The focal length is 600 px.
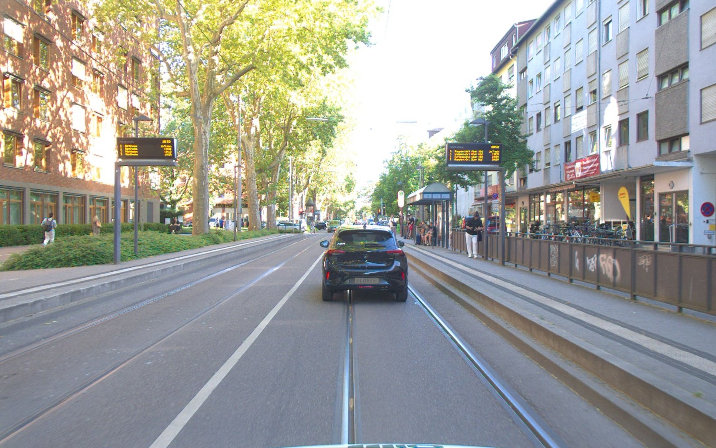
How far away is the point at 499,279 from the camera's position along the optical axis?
1271 centimetres

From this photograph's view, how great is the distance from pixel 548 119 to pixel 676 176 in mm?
17443

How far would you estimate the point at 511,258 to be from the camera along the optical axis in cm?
1782

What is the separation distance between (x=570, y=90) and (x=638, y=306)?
3175 centimetres

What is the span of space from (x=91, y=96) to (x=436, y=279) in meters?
37.9

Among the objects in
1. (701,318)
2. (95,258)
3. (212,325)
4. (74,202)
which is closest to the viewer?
(701,318)

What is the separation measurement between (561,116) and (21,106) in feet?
109

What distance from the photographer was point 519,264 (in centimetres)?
1744

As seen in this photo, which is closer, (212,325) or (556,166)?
(212,325)

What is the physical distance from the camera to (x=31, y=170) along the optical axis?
35.7 metres

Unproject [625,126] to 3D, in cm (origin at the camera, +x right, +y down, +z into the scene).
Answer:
(1355, -462, 3122)

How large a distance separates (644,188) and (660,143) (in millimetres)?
2961

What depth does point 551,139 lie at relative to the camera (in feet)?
137

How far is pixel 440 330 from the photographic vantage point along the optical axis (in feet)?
28.7

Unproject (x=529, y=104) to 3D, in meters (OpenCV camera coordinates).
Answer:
(12.88, -8.58, 46.73)

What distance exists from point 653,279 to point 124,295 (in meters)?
9.76

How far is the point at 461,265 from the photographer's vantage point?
1670cm

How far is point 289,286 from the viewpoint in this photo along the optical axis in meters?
14.2

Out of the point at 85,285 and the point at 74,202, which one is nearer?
the point at 85,285

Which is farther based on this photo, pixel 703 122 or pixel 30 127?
pixel 30 127

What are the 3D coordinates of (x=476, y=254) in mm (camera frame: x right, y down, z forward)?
(4032, 1161, 21511)

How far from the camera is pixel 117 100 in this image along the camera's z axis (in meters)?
49.2

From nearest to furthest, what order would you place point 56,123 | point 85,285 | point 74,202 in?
point 85,285 < point 56,123 < point 74,202
